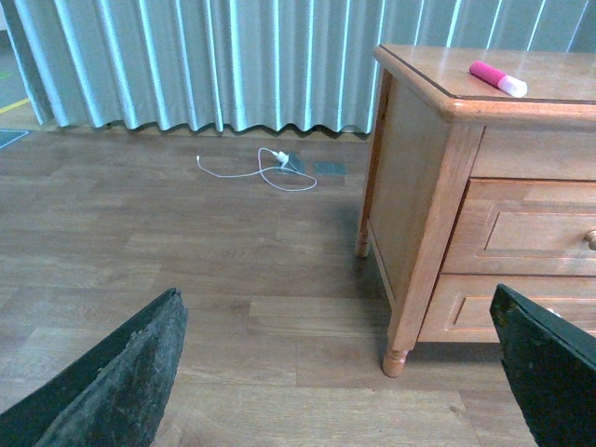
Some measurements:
Whether the pink marker at (496, 78) is to the gripper's right. Answer yes or no.
=> yes
